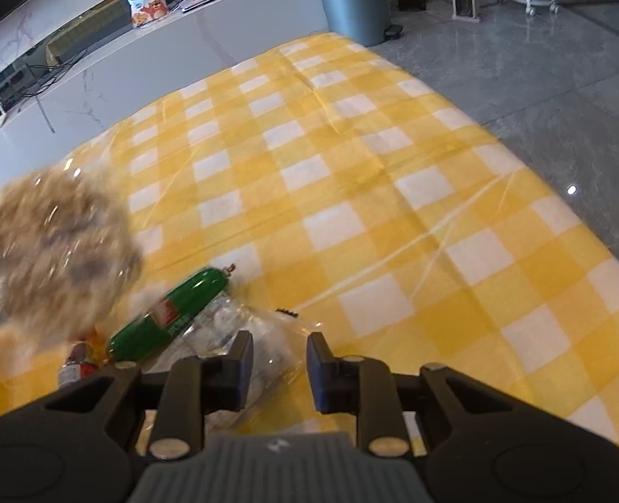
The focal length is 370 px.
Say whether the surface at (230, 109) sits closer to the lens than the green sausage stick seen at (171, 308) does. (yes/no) no
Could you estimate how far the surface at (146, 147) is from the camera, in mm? 340 mm or so.
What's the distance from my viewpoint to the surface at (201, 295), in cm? Looks like 19.2 cm.
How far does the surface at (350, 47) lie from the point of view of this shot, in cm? Estimated at 36.8 cm.
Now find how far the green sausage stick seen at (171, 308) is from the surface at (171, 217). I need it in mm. Looks like 99 mm.
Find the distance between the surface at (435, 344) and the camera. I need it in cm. Approximately 16.8 cm.
